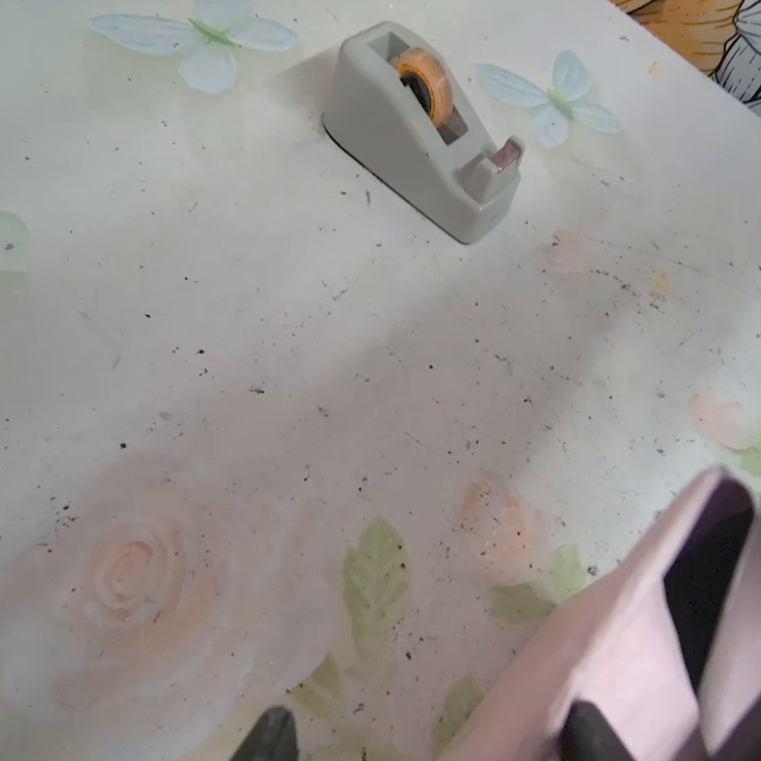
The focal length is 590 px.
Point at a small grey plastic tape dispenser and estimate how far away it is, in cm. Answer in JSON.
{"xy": [403, 120], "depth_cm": 31.9}
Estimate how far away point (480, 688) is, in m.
0.239
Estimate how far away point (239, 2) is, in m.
0.387
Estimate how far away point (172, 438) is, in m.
0.250
